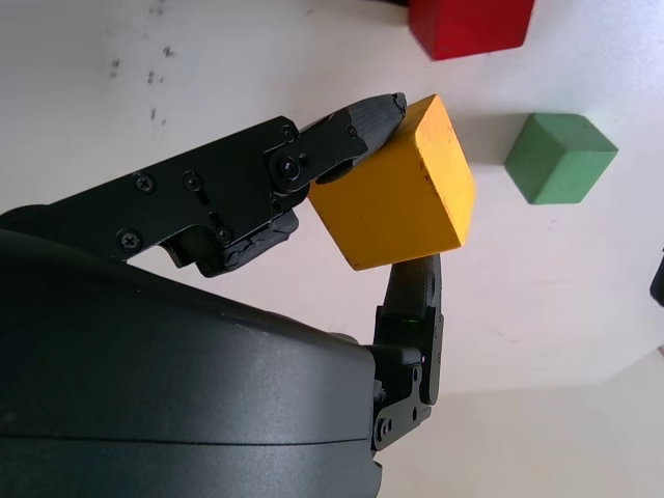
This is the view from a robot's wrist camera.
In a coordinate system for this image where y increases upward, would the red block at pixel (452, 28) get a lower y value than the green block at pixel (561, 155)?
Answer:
no
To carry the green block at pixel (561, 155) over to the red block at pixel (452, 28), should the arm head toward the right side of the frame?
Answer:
no
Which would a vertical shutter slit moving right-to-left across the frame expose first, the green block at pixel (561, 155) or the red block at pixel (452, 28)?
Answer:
the green block
